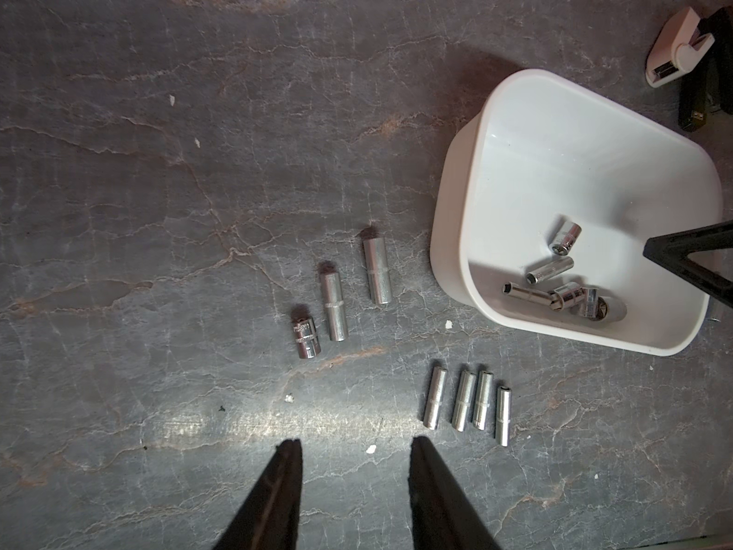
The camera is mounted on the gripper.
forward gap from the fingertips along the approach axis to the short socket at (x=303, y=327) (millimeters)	122
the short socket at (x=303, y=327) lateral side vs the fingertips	left
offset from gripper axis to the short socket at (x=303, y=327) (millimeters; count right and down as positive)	(-36, 44)
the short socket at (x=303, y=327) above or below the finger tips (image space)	above
